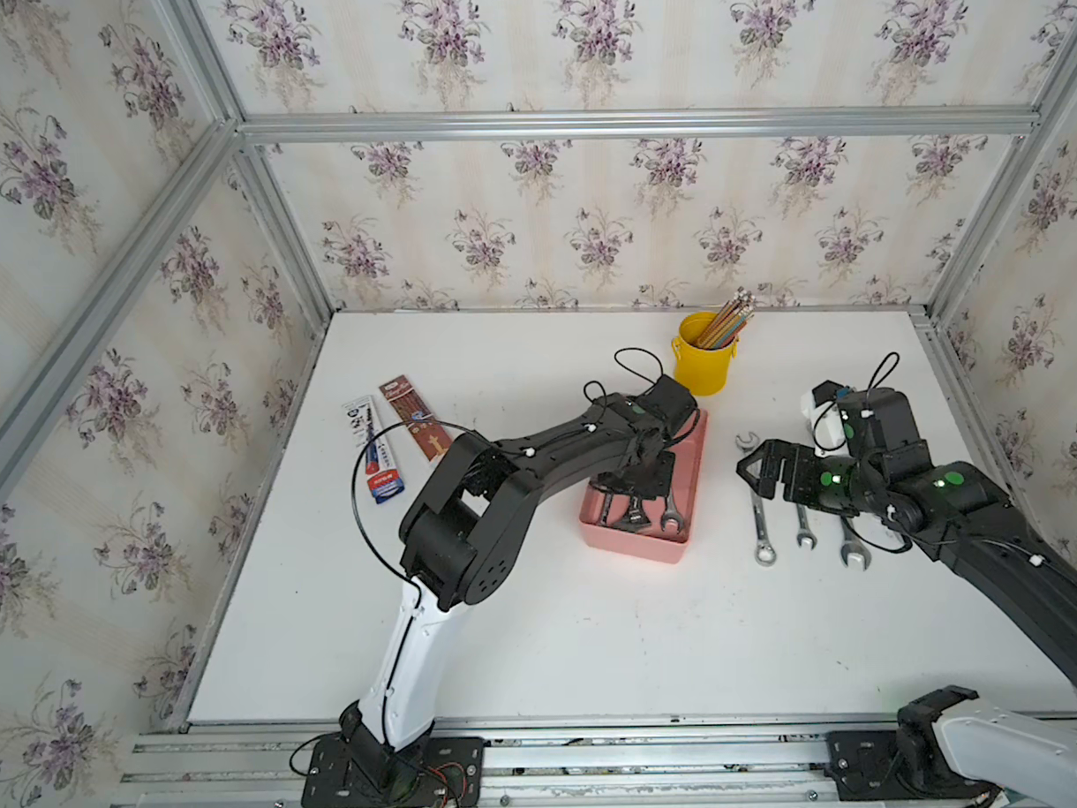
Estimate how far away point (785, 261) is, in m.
1.201
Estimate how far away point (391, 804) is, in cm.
71.5
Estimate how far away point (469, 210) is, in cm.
110.9
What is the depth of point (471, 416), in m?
1.076
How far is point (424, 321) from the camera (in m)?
1.244
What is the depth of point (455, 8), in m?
0.864
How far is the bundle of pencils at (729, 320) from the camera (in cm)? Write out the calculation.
True size ≈ 11.3 cm
Opposite edges: (710, 349), (748, 290)
Size in pixels = √((748 − 710)² + (349 − 290)²) = 70 px
Focal length ≈ 650 px
Depth = focal length × true size / size in pixels = 650 × 11.3 / 70 = 104.9 cm
